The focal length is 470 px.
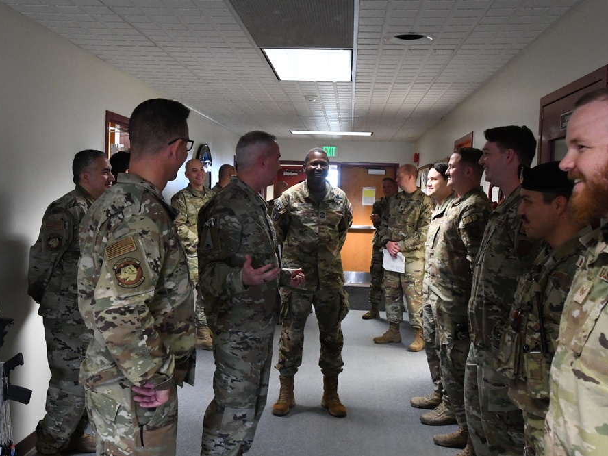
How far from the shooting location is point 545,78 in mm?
2907

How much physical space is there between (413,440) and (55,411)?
2.02 metres

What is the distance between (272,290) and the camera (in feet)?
7.43

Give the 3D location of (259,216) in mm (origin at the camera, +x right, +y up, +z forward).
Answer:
(-212, 56, 2219)

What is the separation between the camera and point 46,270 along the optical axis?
242 cm

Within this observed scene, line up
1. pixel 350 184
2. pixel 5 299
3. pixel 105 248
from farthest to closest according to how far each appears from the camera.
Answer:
pixel 350 184
pixel 5 299
pixel 105 248

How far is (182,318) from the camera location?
163cm

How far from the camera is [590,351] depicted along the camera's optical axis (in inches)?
38.6

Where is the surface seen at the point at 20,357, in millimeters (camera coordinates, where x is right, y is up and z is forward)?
(-1300, -594, 2129)

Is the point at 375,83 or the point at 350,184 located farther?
the point at 350,184

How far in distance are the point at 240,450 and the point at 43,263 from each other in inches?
54.1

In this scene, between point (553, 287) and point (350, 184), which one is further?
point (350, 184)

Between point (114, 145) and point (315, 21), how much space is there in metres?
2.13

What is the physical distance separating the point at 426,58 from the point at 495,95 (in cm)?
82

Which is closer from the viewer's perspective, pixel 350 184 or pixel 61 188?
pixel 61 188

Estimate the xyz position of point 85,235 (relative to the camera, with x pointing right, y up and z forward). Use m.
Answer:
(-0.72, -0.02, 1.53)

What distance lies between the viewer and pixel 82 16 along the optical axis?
268 centimetres

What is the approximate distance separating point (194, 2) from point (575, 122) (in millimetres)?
2072

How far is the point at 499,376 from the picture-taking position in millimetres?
1907

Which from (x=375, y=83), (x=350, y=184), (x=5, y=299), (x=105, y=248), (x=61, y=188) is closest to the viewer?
(x=105, y=248)

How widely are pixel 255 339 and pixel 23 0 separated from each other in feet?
6.93

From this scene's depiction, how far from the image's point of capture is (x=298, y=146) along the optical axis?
9.54 metres

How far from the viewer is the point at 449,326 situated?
2.70 m
